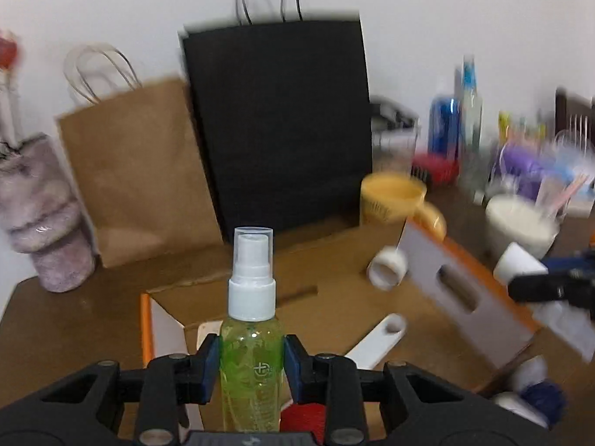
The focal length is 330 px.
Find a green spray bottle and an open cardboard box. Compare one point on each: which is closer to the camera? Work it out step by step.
Green spray bottle: at (252, 363), depth ≈ 13.4 cm
Open cardboard box: at (341, 303), depth ≈ 37.4 cm
Depths: 13.4 < 37.4
Closer to the camera: green spray bottle
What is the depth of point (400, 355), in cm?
30.1
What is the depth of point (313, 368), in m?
0.11
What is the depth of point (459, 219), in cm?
47.6
